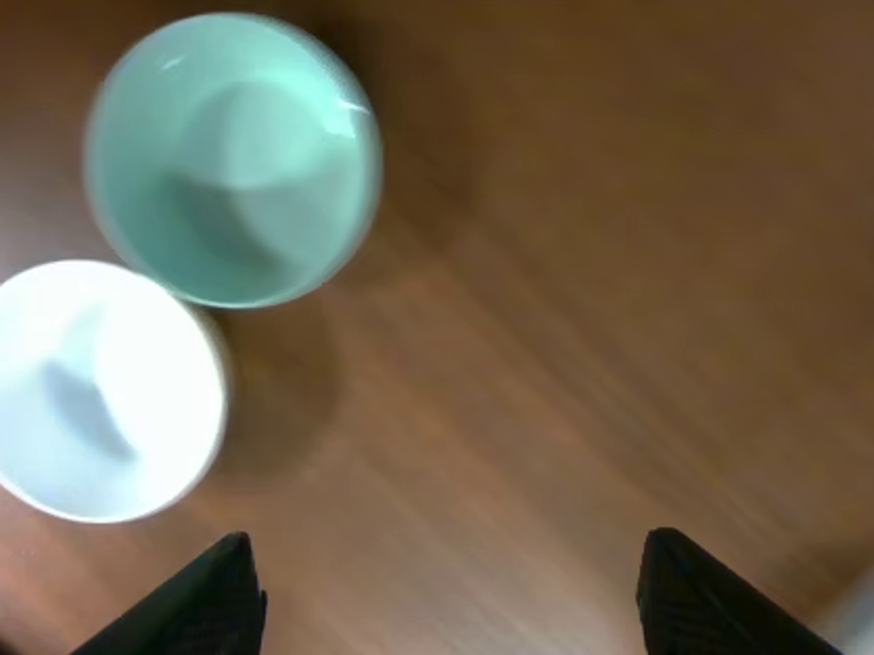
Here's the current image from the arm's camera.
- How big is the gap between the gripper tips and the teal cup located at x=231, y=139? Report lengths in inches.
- Looks like 11.1 inches.
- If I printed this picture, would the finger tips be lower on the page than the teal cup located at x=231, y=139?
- Yes.
